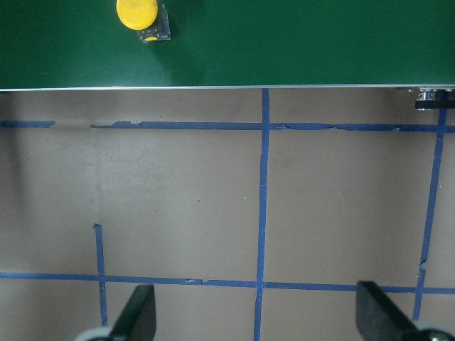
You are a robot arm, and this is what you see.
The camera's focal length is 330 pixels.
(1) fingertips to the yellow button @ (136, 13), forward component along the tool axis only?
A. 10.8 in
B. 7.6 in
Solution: B.
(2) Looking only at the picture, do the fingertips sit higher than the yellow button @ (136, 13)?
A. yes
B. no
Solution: B.
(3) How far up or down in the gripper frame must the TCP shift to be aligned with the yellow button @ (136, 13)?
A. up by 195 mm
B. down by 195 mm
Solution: A.
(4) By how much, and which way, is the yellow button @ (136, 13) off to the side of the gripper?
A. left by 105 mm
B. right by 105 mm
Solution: A.
